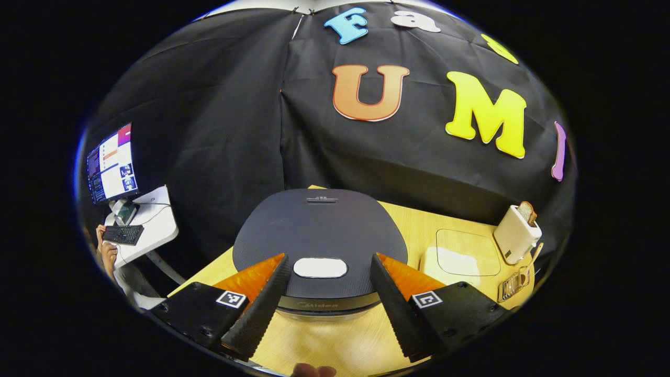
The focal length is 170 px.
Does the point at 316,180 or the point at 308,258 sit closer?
the point at 308,258

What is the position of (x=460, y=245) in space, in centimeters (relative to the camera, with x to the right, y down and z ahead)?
(30.7, 15.3, 29.2)

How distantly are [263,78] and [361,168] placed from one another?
0.690 m

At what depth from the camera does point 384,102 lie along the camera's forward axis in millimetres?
490

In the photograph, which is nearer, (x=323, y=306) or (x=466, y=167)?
(x=323, y=306)

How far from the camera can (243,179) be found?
72.5 cm

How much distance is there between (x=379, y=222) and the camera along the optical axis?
0.682 feet

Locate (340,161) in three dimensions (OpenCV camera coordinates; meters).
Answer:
(0.029, -0.125, 0.632)

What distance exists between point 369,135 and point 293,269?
1.774ft

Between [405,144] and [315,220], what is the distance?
449 mm

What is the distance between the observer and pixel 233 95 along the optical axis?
1.754 ft

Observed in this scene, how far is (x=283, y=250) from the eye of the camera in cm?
15.8

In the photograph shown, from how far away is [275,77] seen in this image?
61.0 cm

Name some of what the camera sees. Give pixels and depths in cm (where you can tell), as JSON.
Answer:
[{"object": "white side table", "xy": [152, 230]}, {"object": "wooden worktop", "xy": [419, 235], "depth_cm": 45.0}]

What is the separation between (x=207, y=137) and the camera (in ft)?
1.795

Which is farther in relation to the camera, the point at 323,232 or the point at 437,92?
the point at 437,92

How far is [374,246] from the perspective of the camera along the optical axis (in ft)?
0.552

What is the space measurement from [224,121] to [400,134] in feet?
2.399
